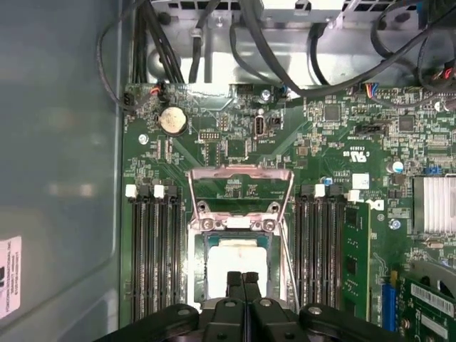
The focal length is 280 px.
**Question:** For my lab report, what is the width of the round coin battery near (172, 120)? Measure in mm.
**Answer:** Roughly 23 millimeters

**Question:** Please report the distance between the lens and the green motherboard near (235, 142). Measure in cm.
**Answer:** Roughly 21.9 centimeters

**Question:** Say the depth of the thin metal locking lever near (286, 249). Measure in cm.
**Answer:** Roughly 21.4 centimeters

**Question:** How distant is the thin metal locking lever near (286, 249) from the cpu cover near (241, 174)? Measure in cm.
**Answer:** Roughly 6.7 centimeters

